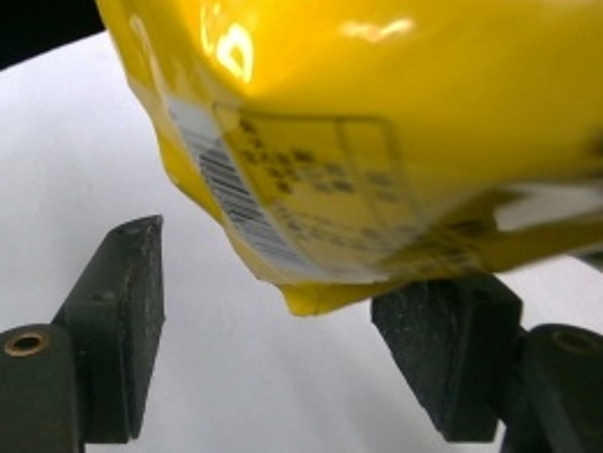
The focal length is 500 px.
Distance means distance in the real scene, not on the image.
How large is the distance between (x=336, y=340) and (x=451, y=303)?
110 millimetres

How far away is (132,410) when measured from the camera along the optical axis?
7.4cm

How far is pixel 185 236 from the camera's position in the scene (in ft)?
0.718

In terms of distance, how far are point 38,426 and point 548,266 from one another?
0.631 feet

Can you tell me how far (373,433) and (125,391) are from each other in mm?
112

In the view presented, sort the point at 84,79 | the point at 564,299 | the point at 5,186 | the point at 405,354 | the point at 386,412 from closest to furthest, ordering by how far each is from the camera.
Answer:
the point at 405,354, the point at 386,412, the point at 564,299, the point at 5,186, the point at 84,79

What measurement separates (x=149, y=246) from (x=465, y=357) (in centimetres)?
5.6

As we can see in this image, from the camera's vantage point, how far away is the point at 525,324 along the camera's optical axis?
0.613ft

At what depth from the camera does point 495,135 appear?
4.2cm

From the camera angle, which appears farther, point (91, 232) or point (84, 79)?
point (84, 79)

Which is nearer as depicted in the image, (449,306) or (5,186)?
(449,306)

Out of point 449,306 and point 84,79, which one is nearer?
point 449,306

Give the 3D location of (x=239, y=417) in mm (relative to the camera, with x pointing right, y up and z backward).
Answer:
(-21, -65, -168)

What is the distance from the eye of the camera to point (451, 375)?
80 mm

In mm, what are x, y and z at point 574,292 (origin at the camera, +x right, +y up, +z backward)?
(96, -24, -194)

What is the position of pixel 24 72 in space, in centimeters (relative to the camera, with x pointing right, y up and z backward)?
(-18.4, 10.3, -31.3)

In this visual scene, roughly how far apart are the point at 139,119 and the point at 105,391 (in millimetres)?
227

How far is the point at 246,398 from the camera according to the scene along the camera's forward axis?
0.565ft

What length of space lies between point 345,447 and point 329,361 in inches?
1.15

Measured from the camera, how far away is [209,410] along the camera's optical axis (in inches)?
6.69

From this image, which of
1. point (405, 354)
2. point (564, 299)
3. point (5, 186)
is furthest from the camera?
point (5, 186)

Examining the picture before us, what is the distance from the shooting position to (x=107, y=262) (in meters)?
0.081

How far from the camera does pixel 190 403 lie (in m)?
0.172
